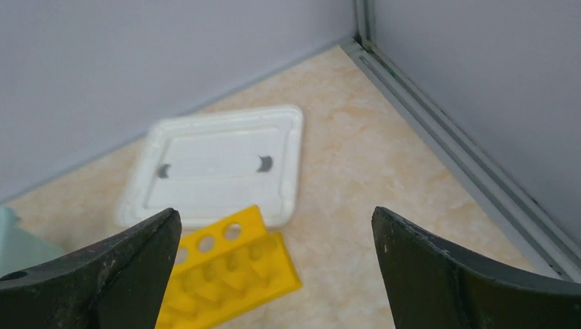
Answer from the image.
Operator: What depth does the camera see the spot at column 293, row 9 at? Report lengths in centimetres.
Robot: 57.1 centimetres.
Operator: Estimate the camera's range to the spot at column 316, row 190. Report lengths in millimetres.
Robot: 450 millimetres.
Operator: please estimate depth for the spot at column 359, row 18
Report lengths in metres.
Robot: 0.611 metres.
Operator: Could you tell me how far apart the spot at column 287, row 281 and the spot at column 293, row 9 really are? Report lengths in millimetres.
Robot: 457 millimetres.
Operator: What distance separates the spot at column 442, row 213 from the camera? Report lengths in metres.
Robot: 0.388 metres.
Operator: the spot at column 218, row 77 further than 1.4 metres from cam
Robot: No.
